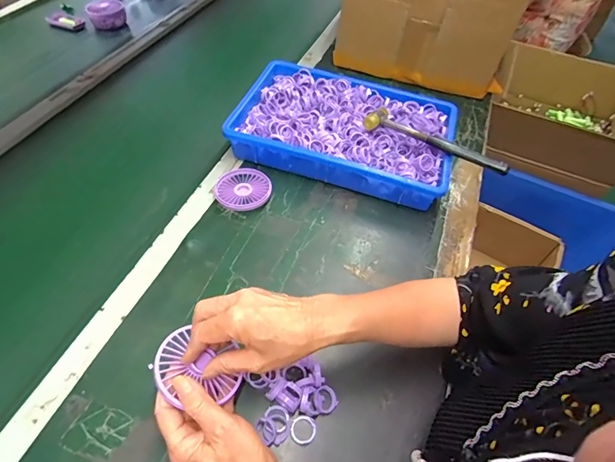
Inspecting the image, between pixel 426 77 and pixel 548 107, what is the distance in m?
0.475

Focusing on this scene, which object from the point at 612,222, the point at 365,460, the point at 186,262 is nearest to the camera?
the point at 365,460

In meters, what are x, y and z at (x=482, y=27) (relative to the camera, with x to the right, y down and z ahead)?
(0.339, -0.394, 0.738)

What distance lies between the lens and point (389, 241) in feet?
1.898

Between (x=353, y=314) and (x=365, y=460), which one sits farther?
(x=365, y=460)

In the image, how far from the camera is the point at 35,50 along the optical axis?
0.904 metres

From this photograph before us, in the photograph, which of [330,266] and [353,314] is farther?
[330,266]

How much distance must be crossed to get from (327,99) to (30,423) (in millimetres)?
613

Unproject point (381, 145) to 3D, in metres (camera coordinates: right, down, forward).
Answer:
(0.126, -0.147, 0.652)

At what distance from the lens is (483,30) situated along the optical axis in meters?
0.742

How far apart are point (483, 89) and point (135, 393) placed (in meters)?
0.880

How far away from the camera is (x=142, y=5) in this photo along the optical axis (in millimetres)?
1051

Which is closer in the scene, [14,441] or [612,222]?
[14,441]

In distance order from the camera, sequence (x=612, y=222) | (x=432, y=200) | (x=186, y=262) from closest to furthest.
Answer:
(x=186, y=262) < (x=432, y=200) < (x=612, y=222)

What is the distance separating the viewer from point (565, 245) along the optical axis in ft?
3.072

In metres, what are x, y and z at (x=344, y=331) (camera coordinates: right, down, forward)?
(0.035, 0.094, 0.357)

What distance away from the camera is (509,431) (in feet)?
0.857

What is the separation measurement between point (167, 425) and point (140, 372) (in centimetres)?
10.3

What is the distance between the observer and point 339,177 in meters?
0.610

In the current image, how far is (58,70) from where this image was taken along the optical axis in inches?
37.09

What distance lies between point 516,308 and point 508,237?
0.881 meters

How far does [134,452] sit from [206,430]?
0.364 feet

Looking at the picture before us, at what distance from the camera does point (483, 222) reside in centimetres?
112.9
